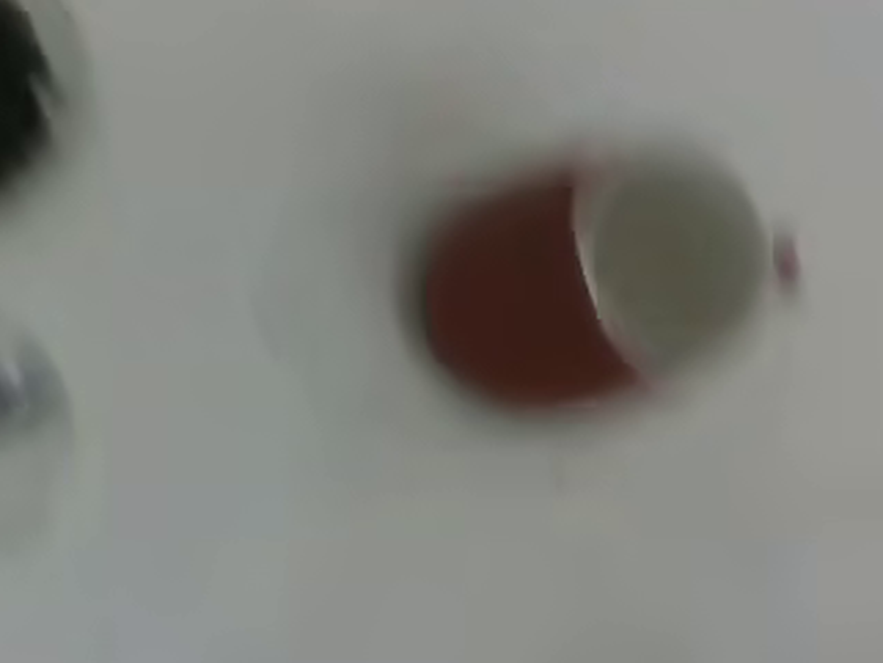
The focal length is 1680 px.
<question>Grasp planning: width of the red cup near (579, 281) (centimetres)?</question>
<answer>7.4 centimetres</answer>
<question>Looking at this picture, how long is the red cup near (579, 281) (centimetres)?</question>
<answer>11.3 centimetres</answer>
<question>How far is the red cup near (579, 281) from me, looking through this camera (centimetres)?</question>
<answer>49.7 centimetres</answer>
